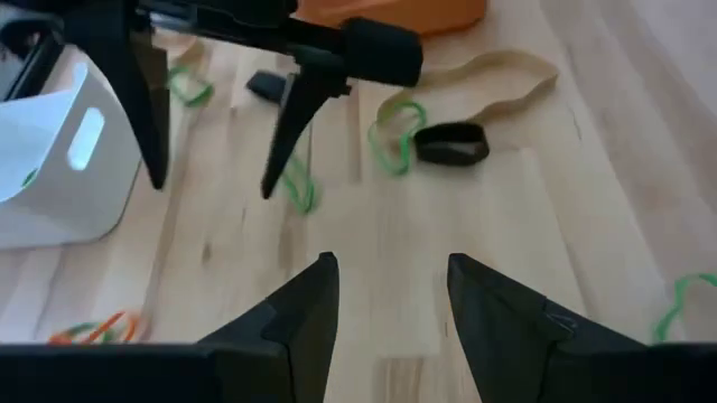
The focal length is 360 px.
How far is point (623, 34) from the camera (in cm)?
30.2
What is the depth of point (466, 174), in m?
0.271
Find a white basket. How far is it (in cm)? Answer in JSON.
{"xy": [68, 141], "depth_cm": 27.3}
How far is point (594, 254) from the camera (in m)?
0.226
